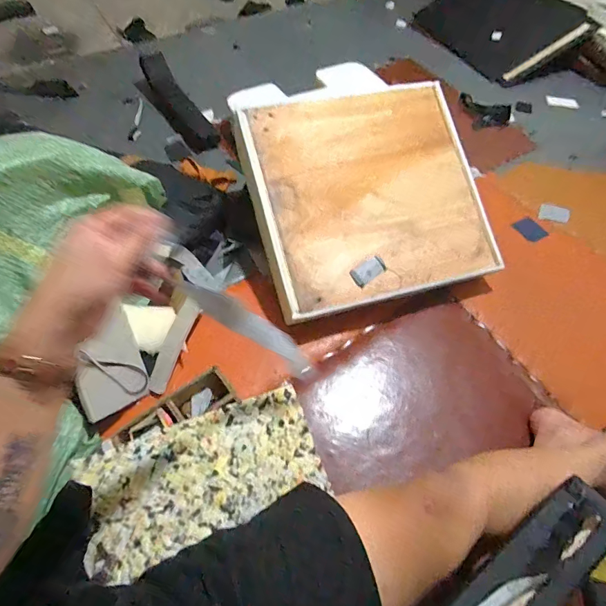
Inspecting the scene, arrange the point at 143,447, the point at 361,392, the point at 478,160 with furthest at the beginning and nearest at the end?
1. the point at 478,160
2. the point at 361,392
3. the point at 143,447

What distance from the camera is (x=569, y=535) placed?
524 mm

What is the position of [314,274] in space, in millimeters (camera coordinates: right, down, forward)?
(26, -62, 850)

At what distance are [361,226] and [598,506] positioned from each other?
2.110ft

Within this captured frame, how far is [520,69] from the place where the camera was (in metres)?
1.582

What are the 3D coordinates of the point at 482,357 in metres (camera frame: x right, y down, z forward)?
(0.402, 0.122, 0.868)

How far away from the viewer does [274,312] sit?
91.6 cm

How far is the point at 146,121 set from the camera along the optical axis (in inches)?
52.27

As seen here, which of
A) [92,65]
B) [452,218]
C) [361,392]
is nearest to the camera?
[361,392]

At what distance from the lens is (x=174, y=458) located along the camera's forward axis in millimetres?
616

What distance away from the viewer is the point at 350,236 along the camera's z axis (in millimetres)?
883

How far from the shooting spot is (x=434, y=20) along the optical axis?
1.833 m

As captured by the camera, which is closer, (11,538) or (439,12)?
(11,538)

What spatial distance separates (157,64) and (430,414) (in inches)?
56.95

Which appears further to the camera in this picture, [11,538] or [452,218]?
[452,218]

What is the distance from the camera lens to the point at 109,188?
742 mm

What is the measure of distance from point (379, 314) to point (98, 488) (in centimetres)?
66.1

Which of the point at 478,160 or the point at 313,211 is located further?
the point at 478,160

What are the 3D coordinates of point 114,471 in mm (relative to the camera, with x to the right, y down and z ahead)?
(-294, 263, 604)

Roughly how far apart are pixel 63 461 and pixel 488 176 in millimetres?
1365

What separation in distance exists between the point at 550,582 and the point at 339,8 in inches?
94.17

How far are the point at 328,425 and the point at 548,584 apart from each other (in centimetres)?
41.0

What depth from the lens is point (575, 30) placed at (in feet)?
4.996
